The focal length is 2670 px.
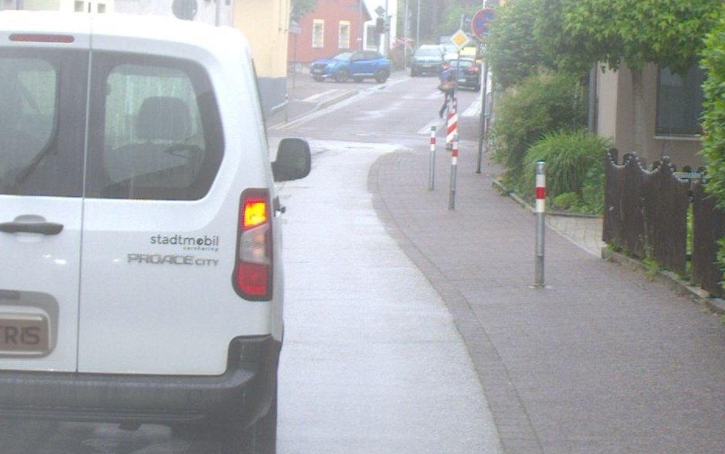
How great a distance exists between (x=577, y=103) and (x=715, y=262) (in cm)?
2002

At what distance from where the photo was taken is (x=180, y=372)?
9.59 metres

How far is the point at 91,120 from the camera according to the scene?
9566mm

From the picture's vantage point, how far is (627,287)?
21.0m

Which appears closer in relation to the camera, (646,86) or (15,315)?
(15,315)

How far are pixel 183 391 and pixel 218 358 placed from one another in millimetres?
173

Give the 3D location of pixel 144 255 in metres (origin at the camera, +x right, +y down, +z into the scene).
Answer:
(-0.78, 0.10, 9.53)

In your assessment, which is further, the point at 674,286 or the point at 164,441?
the point at 674,286

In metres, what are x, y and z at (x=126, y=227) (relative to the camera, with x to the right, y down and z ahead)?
(-0.84, 0.00, 9.54)

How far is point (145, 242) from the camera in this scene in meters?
9.52

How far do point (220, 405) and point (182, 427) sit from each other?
0.16m

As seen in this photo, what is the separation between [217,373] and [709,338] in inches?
296

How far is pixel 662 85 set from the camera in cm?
3451

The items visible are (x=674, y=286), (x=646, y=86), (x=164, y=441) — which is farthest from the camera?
(x=646, y=86)

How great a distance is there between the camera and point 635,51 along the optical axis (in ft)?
111

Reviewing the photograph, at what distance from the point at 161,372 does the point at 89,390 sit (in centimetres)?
27

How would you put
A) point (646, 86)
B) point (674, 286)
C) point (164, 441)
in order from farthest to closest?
point (646, 86) → point (674, 286) → point (164, 441)

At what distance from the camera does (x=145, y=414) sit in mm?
9436

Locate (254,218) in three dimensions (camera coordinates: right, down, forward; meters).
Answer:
(-0.39, -0.03, 9.62)

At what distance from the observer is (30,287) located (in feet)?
31.2

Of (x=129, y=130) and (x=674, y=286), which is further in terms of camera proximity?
(x=674, y=286)

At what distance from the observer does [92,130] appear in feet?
31.4

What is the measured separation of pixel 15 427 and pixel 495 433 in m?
3.28
